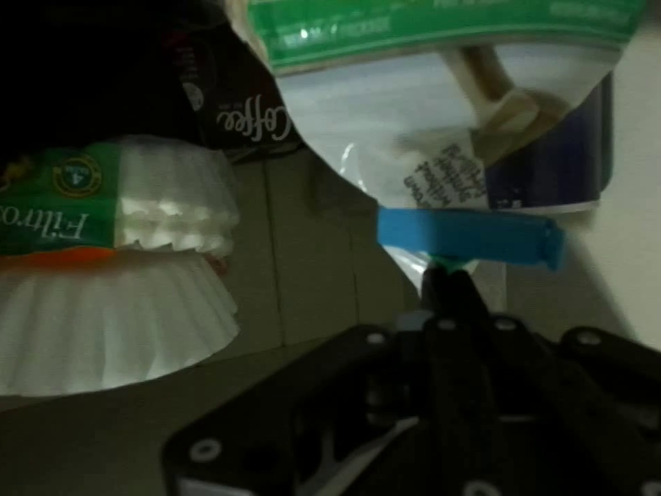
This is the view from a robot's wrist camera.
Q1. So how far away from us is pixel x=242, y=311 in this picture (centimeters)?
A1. In camera coordinates, pixel x=242, y=311 has a depth of 46.6 cm.

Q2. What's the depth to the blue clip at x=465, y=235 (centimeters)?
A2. Seen from the camera, the blue clip at x=465, y=235 lies at a depth of 15.2 cm.

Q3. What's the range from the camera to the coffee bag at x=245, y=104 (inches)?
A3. The z-distance from the camera to the coffee bag at x=245, y=104 is 12.2 in.

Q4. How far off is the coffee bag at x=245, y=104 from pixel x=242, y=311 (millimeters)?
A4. The 3D distance between pixel x=242, y=311 and the coffee bag at x=245, y=104 comes to 215 mm.

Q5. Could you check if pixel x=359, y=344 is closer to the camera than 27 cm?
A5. yep

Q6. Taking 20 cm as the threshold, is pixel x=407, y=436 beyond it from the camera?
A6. nope

